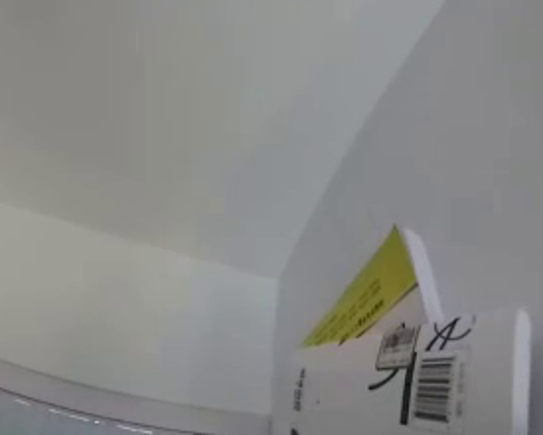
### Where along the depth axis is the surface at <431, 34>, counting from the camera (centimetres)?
26.3 cm

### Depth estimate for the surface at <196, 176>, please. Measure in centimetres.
45.4 cm

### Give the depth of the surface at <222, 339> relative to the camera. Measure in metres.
0.468 m

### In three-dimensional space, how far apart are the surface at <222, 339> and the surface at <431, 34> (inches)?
19.4 in

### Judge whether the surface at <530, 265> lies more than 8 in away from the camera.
No

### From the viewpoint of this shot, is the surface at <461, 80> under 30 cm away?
Yes

